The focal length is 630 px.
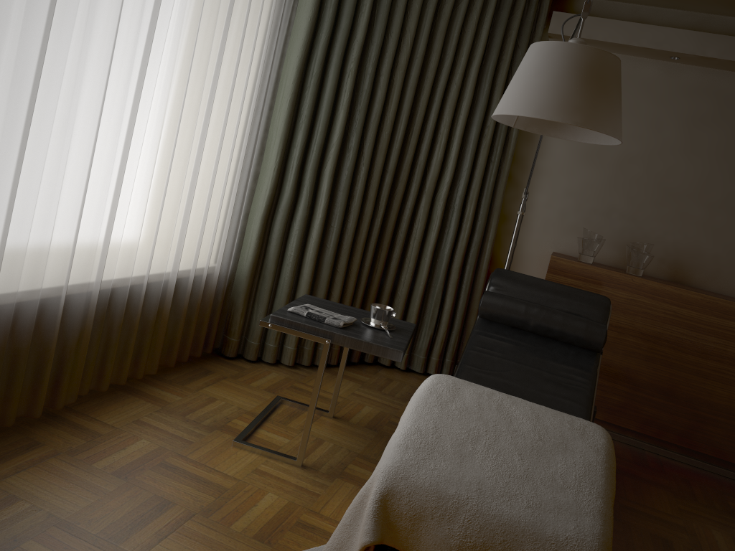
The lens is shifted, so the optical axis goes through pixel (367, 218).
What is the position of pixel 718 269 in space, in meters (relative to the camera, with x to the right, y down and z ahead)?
(2.05, 0.30, 3.70)

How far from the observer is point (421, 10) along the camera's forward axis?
346 cm

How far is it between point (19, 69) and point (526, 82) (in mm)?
1541

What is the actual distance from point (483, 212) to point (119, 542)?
2671mm

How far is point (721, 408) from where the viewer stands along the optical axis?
10.8 ft

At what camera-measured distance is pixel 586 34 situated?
12.2ft

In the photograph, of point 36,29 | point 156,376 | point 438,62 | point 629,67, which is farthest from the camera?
point 629,67

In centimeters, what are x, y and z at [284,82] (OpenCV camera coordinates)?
(-42, -68, 319)

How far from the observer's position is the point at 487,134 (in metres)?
3.76

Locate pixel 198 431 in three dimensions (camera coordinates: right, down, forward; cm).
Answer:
(-65, 82, 244)

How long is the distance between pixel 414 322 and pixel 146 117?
80.2 inches

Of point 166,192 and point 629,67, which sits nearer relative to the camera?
point 166,192

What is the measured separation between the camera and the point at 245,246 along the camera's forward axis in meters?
3.28

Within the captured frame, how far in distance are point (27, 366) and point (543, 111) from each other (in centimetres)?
191

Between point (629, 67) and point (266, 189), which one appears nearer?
point (266, 189)

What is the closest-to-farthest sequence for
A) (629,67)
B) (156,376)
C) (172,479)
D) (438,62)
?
1. (172,479)
2. (156,376)
3. (438,62)
4. (629,67)

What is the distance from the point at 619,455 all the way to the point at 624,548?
3.32 feet

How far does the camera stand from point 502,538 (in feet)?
5.19

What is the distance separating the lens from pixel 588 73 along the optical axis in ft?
6.65

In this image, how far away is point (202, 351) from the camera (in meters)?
3.33

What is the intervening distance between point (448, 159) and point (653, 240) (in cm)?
134

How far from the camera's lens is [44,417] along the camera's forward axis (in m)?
2.27

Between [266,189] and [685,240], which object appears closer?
[266,189]
